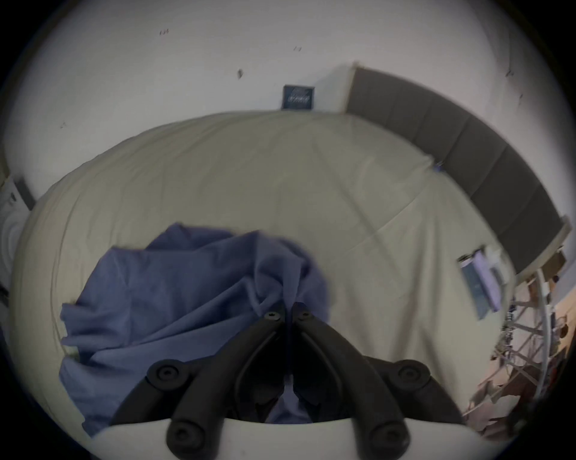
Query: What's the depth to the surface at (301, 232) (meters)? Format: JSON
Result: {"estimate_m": 0.220}
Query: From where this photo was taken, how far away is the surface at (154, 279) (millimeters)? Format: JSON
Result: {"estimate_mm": 143}
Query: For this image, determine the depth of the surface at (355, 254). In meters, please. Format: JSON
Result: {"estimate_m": 0.208}
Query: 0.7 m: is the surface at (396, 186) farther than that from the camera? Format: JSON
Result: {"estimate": false}
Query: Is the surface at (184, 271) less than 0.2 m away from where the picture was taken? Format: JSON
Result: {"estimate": true}
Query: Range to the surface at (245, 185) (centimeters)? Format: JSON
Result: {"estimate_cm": 26.5}
